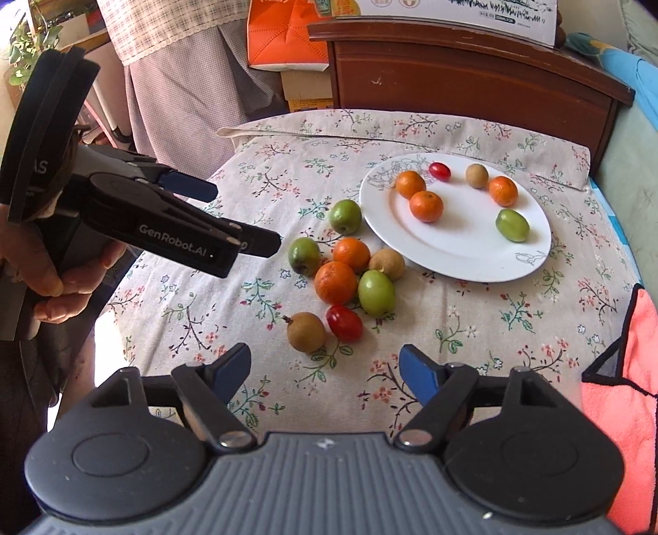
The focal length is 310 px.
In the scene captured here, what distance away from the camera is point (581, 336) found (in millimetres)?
188

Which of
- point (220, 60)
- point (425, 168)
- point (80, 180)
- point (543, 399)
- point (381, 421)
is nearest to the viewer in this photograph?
point (543, 399)

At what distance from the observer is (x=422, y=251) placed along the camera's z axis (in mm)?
244

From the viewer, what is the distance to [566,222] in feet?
0.904

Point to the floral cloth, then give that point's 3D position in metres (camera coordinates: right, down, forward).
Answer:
(198, 313), at (-0.109, 0.031, 0.244)

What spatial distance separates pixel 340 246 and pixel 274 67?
45.8 centimetres

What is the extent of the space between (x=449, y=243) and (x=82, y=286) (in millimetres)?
284

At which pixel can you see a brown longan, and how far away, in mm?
(306, 331), 200 mm

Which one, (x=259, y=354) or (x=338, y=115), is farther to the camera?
(x=338, y=115)

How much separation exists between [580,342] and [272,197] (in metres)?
0.344

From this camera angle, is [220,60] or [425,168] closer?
[425,168]

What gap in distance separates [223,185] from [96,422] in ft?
1.165

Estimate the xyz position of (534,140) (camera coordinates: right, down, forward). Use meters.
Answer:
(0.290, -0.190, 0.322)

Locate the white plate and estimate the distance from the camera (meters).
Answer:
[473,264], 0.236 meters

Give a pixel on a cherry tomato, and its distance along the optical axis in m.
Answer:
(344,323), 0.207 m

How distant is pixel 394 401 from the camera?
18.2 cm

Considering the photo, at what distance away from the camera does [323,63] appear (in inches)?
17.54

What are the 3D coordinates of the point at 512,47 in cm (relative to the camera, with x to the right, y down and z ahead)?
(23.7, -29.1, 25.0)

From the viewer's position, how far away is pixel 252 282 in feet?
0.851

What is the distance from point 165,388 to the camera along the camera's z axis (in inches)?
3.03

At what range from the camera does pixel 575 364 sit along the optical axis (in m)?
0.174
